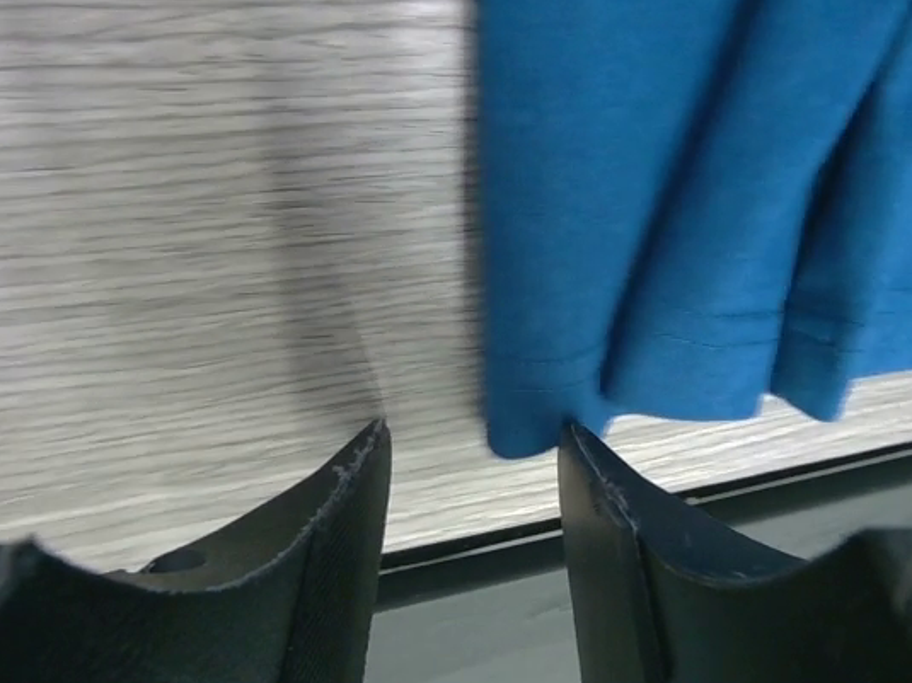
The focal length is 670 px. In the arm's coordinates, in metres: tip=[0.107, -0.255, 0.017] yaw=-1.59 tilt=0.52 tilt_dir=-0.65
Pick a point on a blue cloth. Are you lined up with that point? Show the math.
Blue cloth: at (757, 154)
Going straight down, the gripper lands at: (466, 421)
Error right in the picture ≈ 0.057 m
Error up in the picture ≈ 0.060 m
Picture right, in the arm's axes = (cos(yaw), sin(yaw)) = (cos(-1.59), sin(-1.59)) = (-0.019, -1.000)
Picture up, in the arm's axes = (-sin(yaw), cos(yaw)) = (1.000, -0.019)
Move = error right × picture right + error up × picture up = 0.057 × (-0.019, -1.000) + 0.060 × (1.000, -0.019) = (0.059, -0.058) m
New position = tip + move = (0.107, -0.255) + (0.059, -0.058) = (0.166, -0.313) m
Distance to move = √(0.059² + (-0.058)²) = 0.083 m
Lined up (within 0.02 m)? 0.083 ≥ 0.02, so no
